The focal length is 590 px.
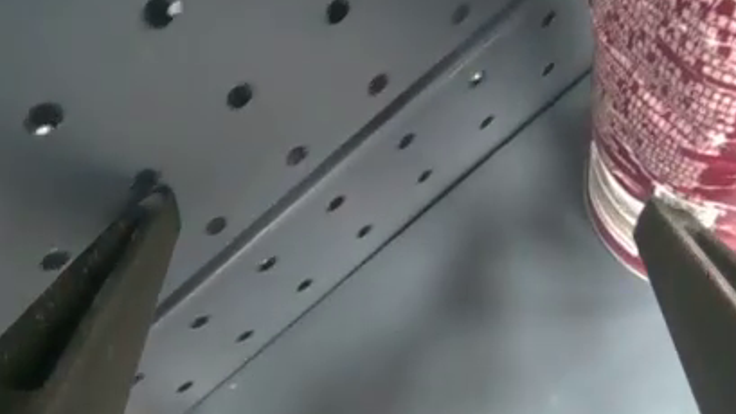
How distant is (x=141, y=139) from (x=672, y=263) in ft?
0.345

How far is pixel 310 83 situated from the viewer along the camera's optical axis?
0.130 meters

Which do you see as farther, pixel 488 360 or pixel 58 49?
pixel 488 360

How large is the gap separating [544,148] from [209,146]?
119 millimetres

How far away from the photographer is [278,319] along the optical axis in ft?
0.630

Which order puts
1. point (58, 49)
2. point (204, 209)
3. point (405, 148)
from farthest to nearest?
point (405, 148), point (204, 209), point (58, 49)

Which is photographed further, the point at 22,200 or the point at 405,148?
the point at 405,148

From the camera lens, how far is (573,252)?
0.603ft

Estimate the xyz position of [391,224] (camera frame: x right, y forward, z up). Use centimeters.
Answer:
(0.8, 19.5, -0.6)

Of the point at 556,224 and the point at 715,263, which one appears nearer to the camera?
the point at 715,263

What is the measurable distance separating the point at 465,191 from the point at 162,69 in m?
0.120

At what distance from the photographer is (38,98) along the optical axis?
3.73 inches

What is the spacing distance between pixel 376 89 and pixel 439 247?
69 millimetres

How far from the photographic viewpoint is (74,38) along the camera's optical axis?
0.092 metres

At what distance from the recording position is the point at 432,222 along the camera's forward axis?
0.657 ft

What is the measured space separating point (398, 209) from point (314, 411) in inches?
2.81

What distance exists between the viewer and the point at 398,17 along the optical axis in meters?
0.133

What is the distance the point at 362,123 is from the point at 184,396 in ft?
0.363

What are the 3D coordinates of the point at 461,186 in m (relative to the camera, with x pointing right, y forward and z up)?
(0.032, 0.202, 0.007)

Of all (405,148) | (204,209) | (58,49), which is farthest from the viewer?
(405,148)

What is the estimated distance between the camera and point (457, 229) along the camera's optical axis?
19.7cm

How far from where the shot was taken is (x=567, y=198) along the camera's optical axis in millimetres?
190

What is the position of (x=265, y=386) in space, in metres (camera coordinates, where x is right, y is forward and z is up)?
(-0.035, 0.196, -0.061)
